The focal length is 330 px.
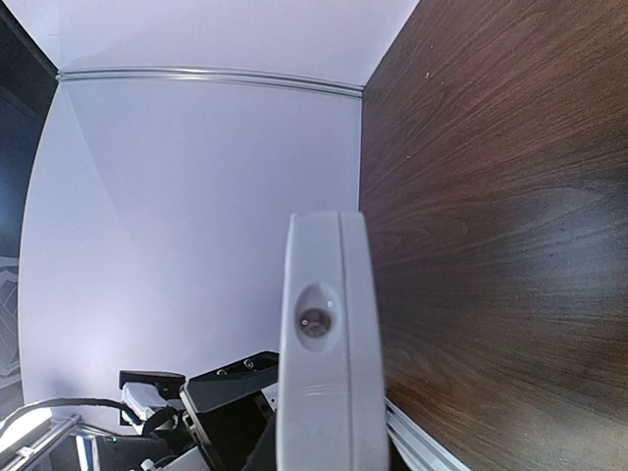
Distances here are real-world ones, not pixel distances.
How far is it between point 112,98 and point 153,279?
0.528 meters

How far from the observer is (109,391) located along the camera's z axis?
0.688 meters

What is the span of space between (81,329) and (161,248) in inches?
12.64

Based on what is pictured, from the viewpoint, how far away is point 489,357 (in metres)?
0.289

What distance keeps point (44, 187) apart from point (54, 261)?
8.33 inches

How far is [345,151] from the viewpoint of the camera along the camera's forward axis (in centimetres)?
86.8

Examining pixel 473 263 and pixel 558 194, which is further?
pixel 473 263

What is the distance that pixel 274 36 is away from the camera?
26.80 inches

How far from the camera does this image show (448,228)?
0.398 m

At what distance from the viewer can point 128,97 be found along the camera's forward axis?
2.547ft

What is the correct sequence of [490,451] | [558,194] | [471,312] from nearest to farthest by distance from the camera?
1. [558,194]
2. [490,451]
3. [471,312]

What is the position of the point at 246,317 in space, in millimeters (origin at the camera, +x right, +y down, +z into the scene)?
(-174, 203, 778)

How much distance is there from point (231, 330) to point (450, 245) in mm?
577

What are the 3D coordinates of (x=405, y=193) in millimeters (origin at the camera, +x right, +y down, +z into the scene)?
(144, -66, 538)

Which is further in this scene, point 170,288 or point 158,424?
point 170,288

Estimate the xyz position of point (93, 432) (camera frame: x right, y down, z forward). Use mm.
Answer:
(-614, 541, 649)

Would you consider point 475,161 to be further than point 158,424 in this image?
Yes

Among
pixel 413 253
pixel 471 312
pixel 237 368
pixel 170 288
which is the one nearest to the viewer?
pixel 237 368

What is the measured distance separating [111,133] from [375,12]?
73.0 centimetres

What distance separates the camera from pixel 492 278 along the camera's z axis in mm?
305

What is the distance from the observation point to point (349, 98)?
892 millimetres

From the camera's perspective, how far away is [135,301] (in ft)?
2.402

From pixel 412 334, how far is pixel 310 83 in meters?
0.703
